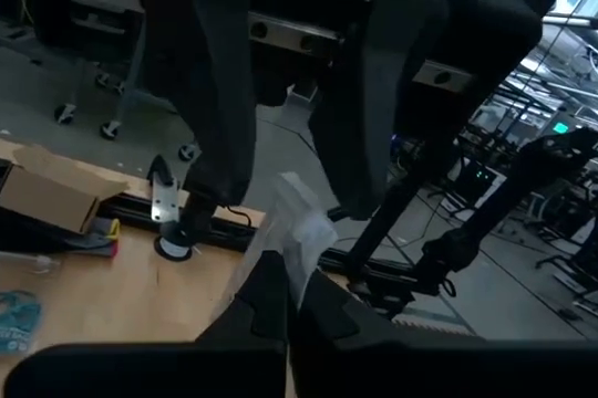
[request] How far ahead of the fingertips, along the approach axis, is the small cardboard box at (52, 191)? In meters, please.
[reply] 0.314
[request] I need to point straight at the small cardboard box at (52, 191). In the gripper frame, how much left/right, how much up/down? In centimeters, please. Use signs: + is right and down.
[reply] -25.2, 8.1
